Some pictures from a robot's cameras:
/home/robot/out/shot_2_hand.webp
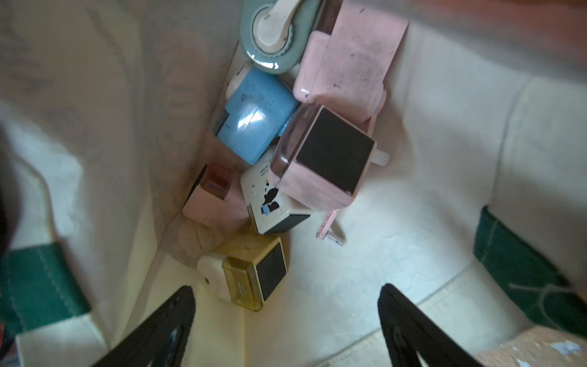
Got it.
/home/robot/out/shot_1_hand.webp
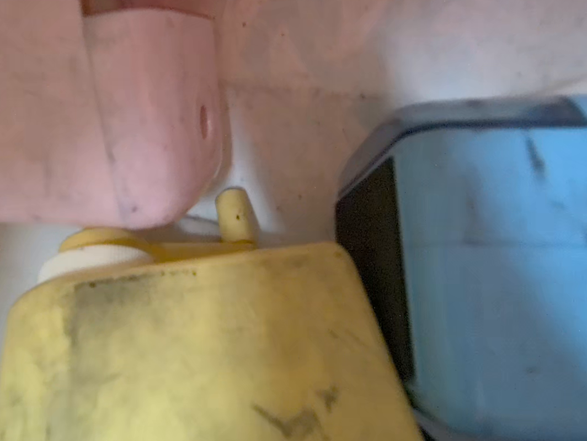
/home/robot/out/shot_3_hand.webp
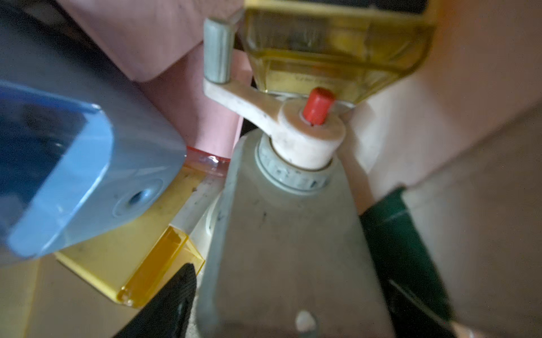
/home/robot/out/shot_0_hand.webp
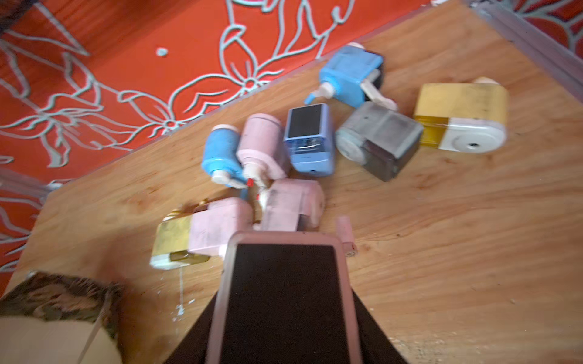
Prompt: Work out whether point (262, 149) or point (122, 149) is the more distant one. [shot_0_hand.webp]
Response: point (122, 149)

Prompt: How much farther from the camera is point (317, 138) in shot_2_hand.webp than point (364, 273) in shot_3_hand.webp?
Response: 2.9 inches

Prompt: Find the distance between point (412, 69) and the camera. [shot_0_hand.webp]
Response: 12.7 inches

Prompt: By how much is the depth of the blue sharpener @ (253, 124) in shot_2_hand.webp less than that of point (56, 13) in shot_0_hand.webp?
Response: 5.5 inches

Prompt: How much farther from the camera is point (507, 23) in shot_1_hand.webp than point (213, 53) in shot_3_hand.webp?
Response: 0.8 inches

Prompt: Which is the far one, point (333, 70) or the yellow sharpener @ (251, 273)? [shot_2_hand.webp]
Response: the yellow sharpener @ (251, 273)

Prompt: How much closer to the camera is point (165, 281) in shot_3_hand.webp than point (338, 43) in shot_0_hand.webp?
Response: 13.7 inches

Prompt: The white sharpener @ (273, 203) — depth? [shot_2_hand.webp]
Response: 8.3 inches

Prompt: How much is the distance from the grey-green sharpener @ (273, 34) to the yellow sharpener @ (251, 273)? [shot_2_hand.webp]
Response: 7.3 inches

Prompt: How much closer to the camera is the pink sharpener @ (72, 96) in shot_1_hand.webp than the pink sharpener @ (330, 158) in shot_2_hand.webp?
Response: 2.6 inches

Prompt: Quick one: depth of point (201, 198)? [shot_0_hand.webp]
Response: 15.1 inches

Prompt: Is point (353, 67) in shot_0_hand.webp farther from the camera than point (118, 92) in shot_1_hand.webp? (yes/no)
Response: yes

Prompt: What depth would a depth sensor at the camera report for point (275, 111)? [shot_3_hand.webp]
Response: 3.1 inches

